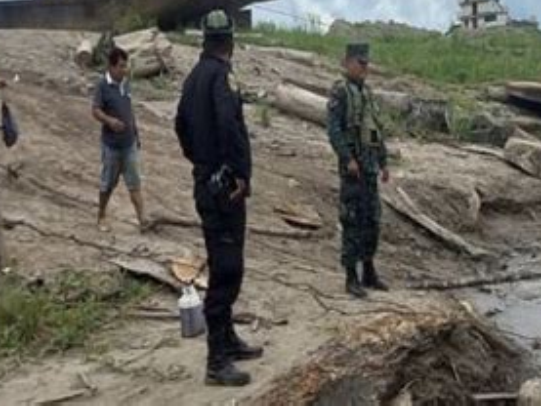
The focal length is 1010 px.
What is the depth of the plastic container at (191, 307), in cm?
674.6
